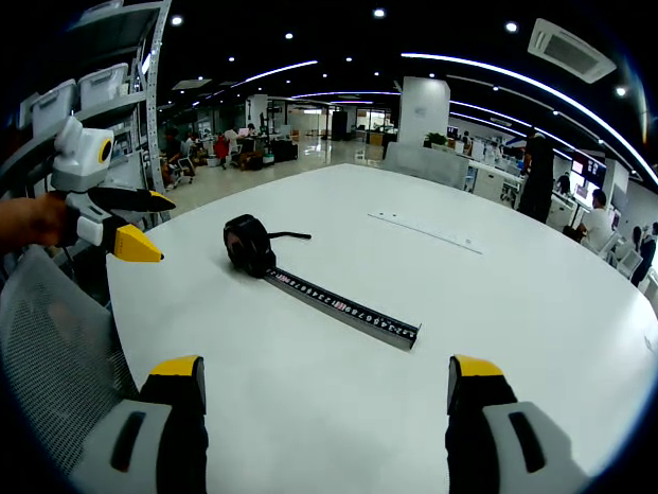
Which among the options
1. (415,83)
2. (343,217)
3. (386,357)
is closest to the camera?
(386,357)

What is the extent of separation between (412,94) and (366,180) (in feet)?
18.274

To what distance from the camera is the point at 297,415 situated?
6.57 inches

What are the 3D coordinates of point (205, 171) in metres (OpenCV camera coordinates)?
(-3.042, -1.888, 4.686)

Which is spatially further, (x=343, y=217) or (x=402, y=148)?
(x=402, y=148)

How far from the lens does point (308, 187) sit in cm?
77.8

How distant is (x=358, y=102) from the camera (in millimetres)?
5480

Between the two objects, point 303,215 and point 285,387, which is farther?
point 303,215

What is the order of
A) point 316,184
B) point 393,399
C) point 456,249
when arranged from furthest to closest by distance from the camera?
point 316,184 > point 456,249 > point 393,399

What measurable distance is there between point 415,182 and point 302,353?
92.5cm

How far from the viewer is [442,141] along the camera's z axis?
3650 mm

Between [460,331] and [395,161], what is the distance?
3.630 ft

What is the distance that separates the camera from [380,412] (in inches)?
6.66

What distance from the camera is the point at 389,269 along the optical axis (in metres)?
0.374

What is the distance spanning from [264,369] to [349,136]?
6442mm

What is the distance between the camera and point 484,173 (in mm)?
3201

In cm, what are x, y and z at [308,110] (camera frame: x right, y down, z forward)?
(-58.8, -397.6, 565.1)

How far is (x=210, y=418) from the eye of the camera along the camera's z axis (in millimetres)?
148

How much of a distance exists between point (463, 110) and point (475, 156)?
5.811 feet

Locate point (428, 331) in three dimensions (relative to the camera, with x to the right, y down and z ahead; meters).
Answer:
(0.131, 0.110, 0.258)

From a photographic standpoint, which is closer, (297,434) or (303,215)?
(297,434)

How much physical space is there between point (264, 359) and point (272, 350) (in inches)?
0.64

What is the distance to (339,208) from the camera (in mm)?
607
